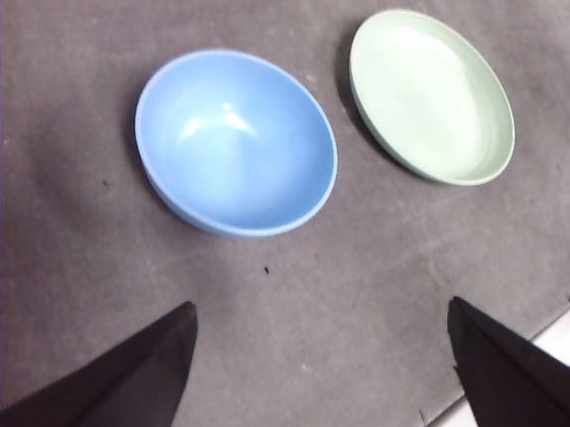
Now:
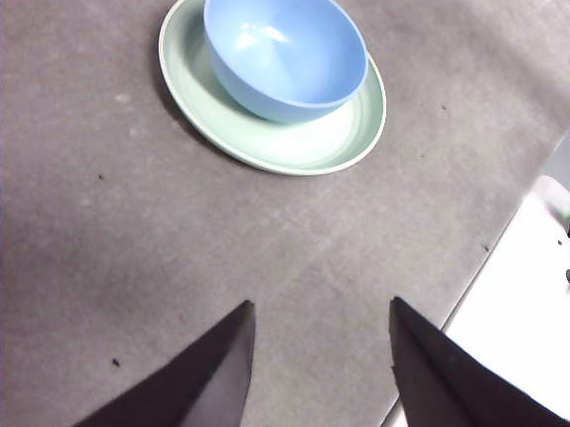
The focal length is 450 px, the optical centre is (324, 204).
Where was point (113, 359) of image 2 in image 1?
[265, 267]
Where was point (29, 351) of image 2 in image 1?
[211, 237]
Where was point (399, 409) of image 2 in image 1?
[464, 403]
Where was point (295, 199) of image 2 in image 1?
[419, 198]
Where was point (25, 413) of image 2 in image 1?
[198, 281]
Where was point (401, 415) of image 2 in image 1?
[466, 407]
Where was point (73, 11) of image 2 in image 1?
[291, 3]
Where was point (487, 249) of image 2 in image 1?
[569, 300]
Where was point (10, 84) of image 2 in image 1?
[239, 43]
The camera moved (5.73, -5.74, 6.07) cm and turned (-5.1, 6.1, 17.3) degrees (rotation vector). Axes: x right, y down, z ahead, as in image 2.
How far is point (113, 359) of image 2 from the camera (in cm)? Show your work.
Same point in image 1: (265, 267)
Lens distortion: small
Without the rotation = (265, 267) rotated by (5.1, -6.1, -17.3) degrees = (233, 250)
Parallax in x = 233 − 113 = 120 px
Pixels from centre = 233 − 324 = -91 px
Depth = (focal length × move right − pixels from centre × move ahead) / parallax = (450 × 5.73 − (-91) × 6.07) / 120 = (2578.5 − (-552.37)) / 120 = 3130.87 / 120 = 26.1 cm
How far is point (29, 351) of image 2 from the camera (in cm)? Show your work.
Same point in image 1: (211, 237)
Lens distortion: small
Without the rotation = (211, 237) rotated by (5.1, -6.1, -17.3) degrees = (169, 238)
Parallax in x = 169 − 29 = 140 px
Pixels from centre = 169 − 324 = -155 px
Depth = (focal length × move right − pixels from centre × move ahead) / parallax = (450 × 5.73 − (-155) × 6.07) / 140 = (2578.5 − (-940.85)) / 140 = 3519.35 / 140 = 25.1 cm
